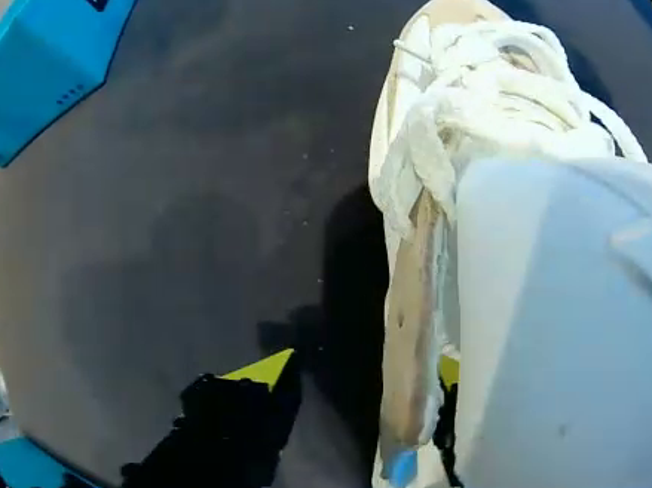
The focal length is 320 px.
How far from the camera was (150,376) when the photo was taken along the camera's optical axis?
0.181m

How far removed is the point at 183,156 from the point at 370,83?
0.132 m

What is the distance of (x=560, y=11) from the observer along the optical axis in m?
0.151

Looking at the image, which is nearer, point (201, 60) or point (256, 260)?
point (256, 260)

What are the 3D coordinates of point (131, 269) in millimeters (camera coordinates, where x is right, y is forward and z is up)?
(-139, 192, -19)

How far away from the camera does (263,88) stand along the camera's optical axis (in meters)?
0.187

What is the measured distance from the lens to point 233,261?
17.6 cm

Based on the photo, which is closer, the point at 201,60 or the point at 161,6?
the point at 201,60

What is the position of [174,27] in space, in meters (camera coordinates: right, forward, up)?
(-0.151, 0.219, 0.200)

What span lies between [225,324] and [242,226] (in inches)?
2.28

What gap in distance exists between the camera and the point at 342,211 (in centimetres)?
16.7

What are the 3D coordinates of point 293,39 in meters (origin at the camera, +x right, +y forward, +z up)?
(-0.027, 0.188, 0.144)

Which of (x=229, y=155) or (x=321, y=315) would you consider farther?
(x=229, y=155)

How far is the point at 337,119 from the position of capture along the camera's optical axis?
17.4cm

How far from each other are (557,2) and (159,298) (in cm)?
39.2

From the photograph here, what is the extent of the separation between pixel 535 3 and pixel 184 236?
1.056 ft

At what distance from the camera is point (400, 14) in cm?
17.6

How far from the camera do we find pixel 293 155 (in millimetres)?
176

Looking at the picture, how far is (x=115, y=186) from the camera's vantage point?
20.5 cm

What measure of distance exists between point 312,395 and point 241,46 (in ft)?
0.787

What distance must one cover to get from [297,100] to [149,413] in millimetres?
241
